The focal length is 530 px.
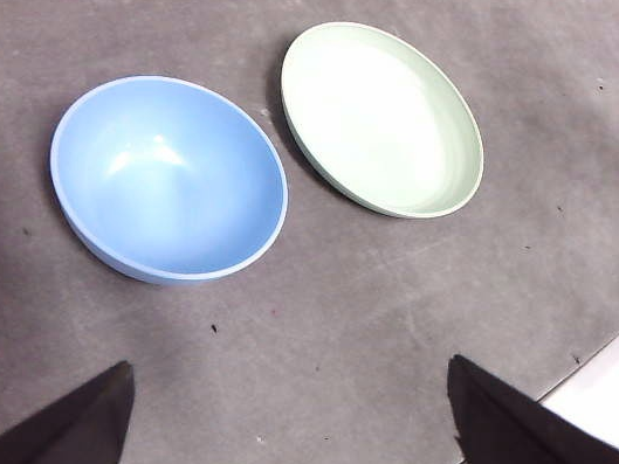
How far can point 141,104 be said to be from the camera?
33.6 cm

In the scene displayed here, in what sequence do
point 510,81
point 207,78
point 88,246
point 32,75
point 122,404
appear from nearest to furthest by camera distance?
point 122,404 < point 88,246 < point 32,75 < point 207,78 < point 510,81

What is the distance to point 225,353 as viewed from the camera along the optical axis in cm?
32.8

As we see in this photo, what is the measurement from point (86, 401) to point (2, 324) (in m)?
0.22

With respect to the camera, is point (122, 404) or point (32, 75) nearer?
point (122, 404)

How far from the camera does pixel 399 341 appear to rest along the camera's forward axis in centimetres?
39.0

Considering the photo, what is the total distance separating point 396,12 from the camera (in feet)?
1.91

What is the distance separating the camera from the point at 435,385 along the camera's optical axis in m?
0.39

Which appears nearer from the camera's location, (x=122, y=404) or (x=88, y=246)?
(x=122, y=404)

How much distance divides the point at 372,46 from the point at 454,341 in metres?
0.28

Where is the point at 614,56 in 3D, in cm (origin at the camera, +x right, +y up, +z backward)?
(42.9, 24.7, -77.2)

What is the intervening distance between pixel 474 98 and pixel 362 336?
1.055 feet

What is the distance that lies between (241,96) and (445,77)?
206mm

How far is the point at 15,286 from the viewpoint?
0.29 metres

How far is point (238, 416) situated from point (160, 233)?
0.406ft

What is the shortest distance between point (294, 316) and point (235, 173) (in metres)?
0.11

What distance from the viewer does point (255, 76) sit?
1.466 ft

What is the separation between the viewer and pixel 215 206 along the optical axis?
1.182ft

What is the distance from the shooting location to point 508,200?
1.709 ft

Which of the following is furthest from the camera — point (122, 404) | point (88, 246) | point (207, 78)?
point (207, 78)

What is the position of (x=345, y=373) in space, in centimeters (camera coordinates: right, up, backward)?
(2.5, -9.6, -35.8)

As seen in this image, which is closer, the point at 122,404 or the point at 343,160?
the point at 122,404

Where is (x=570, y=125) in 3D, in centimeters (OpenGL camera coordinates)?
(30.2, 12.3, -63.3)
